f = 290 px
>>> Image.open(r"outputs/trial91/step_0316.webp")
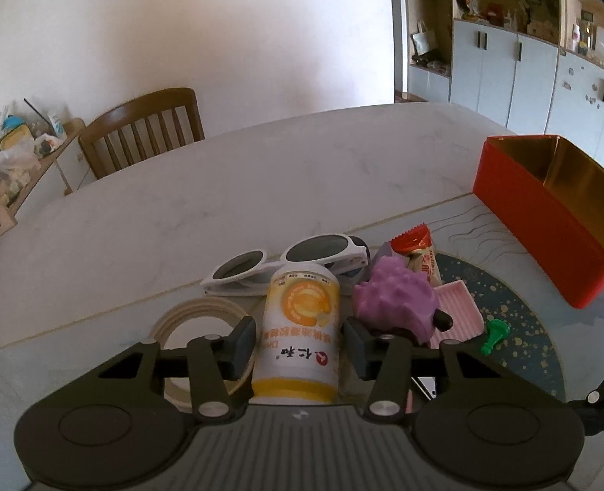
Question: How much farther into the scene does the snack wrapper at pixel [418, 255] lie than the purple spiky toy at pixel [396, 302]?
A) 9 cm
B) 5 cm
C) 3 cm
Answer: B) 5 cm

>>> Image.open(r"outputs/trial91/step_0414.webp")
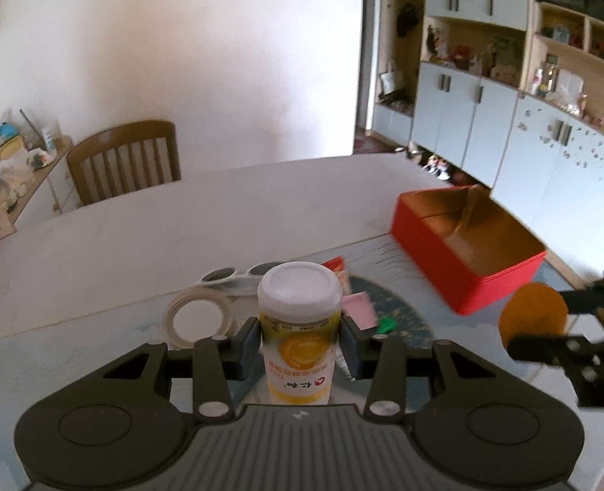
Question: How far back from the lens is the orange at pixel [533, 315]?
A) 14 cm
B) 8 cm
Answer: A) 14 cm

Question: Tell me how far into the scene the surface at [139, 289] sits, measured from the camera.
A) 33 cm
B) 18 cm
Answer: A) 33 cm

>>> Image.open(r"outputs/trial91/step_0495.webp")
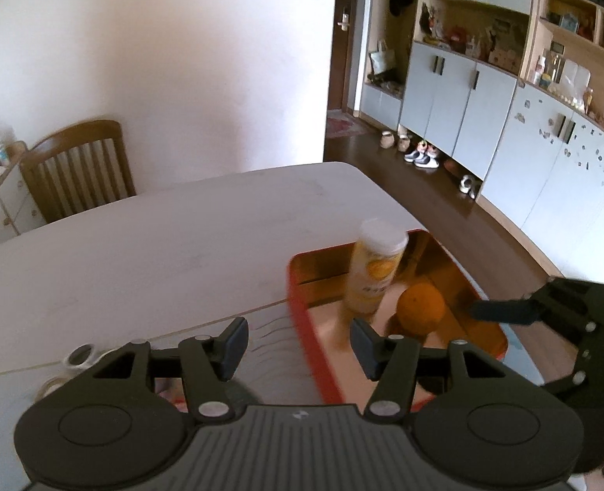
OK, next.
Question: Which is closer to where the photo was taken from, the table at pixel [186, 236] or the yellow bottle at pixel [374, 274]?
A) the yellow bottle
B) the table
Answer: A) the yellow bottle

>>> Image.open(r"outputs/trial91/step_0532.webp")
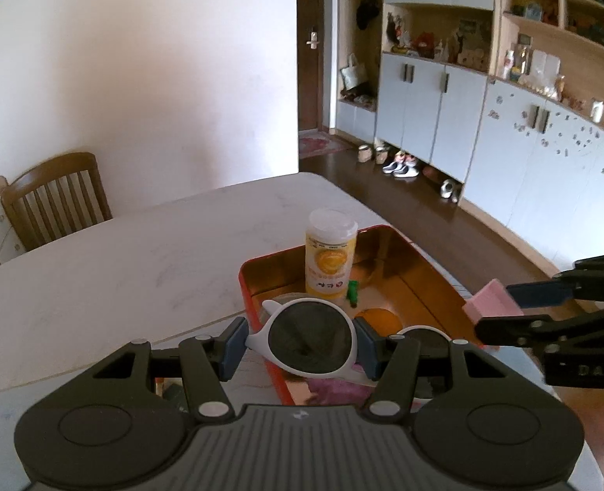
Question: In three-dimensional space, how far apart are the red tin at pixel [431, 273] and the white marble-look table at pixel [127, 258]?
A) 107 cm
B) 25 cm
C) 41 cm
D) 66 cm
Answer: C) 41 cm

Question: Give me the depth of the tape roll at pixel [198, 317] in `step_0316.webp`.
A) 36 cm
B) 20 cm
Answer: B) 20 cm

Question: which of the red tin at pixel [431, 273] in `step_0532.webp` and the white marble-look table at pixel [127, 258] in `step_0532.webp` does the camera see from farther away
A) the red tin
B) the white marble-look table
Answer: B) the white marble-look table

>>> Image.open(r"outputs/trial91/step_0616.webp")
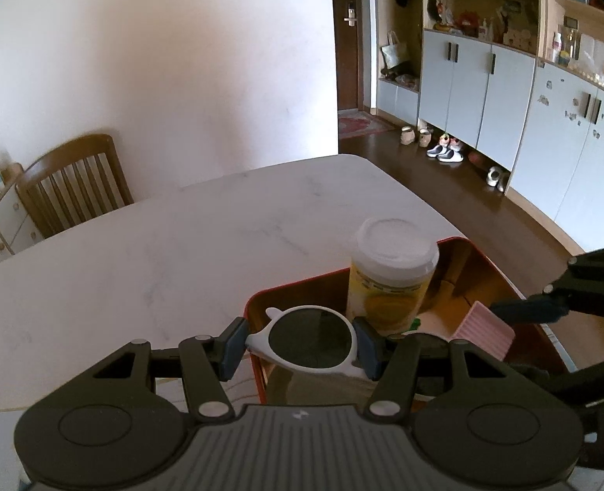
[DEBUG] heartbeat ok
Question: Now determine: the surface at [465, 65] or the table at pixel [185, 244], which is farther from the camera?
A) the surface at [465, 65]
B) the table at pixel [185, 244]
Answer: A) the surface at [465, 65]

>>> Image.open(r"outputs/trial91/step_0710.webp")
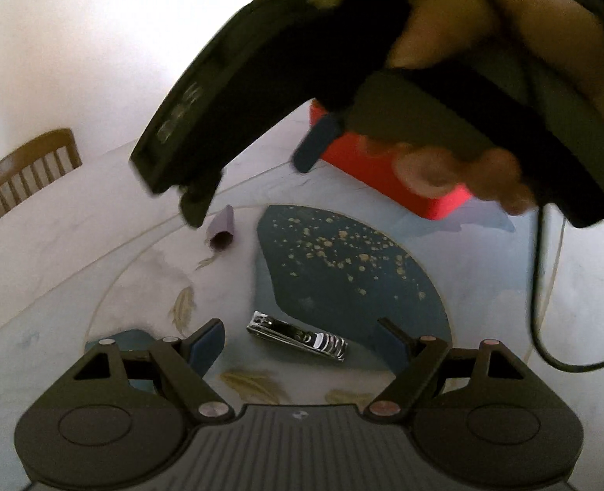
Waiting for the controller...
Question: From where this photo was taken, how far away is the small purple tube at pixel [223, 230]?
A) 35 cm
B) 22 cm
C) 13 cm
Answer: B) 22 cm

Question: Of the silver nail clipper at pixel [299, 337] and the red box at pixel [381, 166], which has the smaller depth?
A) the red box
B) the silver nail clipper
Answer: B) the silver nail clipper

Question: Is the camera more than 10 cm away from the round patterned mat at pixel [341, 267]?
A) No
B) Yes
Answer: B) Yes

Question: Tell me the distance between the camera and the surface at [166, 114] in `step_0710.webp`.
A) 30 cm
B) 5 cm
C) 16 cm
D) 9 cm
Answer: D) 9 cm

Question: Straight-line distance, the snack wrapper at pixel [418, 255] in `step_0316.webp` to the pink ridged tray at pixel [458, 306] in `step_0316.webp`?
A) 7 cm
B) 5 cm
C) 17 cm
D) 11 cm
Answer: B) 5 cm

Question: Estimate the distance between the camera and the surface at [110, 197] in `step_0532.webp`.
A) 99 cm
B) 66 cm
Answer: A) 99 cm

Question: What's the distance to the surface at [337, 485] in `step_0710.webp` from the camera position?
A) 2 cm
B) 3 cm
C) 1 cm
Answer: B) 3 cm

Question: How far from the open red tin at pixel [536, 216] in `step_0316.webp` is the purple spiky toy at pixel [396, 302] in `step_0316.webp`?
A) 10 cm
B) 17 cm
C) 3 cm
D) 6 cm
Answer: B) 17 cm

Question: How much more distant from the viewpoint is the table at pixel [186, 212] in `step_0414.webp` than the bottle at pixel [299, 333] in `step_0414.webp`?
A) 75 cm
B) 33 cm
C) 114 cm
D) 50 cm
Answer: B) 33 cm

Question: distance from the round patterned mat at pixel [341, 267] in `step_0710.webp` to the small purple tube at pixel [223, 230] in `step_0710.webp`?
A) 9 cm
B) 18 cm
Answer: A) 9 cm

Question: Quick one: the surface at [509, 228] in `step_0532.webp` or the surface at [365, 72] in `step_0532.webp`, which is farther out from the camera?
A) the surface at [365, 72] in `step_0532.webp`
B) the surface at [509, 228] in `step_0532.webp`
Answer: A) the surface at [365, 72] in `step_0532.webp`

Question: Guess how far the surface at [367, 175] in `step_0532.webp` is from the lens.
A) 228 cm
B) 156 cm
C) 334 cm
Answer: A) 228 cm

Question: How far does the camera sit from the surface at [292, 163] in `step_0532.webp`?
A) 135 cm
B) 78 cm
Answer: A) 135 cm

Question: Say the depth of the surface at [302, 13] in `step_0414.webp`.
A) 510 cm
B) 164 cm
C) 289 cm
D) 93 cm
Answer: D) 93 cm

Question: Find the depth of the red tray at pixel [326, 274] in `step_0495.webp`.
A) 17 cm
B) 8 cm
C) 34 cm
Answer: C) 34 cm

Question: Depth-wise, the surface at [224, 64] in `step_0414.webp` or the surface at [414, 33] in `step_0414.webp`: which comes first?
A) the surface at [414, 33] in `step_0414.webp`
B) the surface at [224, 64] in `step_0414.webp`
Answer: B) the surface at [224, 64] in `step_0414.webp`

